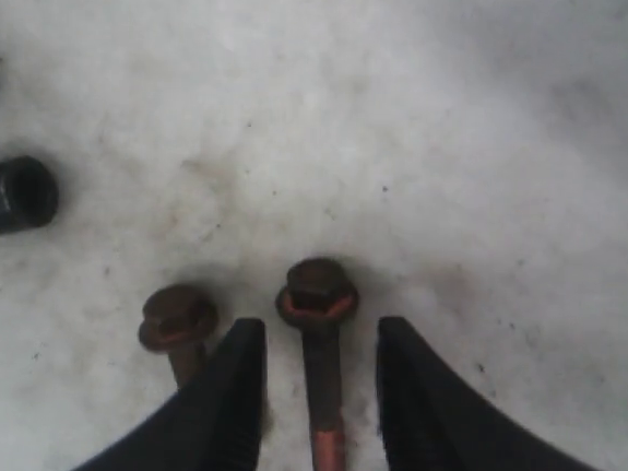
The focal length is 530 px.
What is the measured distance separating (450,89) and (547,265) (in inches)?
1.99

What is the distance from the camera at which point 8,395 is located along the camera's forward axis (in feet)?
0.580

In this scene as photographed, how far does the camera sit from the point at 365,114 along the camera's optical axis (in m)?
0.124

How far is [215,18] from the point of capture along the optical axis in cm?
12.0

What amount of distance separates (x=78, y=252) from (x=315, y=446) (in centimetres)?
8.6

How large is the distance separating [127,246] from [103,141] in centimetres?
2.9

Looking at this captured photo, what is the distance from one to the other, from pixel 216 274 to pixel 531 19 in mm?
99

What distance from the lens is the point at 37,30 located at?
0.127 m

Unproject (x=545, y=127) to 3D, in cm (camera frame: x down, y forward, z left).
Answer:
(-2.4, 12.0, -5.2)

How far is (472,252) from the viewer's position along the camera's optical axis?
0.135 meters

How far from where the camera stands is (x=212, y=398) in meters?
0.084

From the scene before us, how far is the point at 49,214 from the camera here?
0.456ft

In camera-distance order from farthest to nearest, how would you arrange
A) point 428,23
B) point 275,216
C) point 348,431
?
point 348,431, point 275,216, point 428,23

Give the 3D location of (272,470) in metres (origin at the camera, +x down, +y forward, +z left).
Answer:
(0.074, 0.174, 0.013)

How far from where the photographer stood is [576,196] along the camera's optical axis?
12.5 cm

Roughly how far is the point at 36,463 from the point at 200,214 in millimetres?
115

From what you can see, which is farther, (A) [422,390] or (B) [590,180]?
(B) [590,180]

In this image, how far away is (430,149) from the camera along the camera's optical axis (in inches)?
4.93

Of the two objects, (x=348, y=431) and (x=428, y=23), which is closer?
(x=428, y=23)

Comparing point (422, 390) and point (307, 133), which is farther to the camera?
point (307, 133)

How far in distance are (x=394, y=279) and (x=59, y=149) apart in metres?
0.093

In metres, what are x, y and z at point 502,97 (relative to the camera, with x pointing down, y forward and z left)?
(-0.031, 0.118, -0.042)

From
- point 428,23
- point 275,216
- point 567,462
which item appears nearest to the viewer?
point 567,462
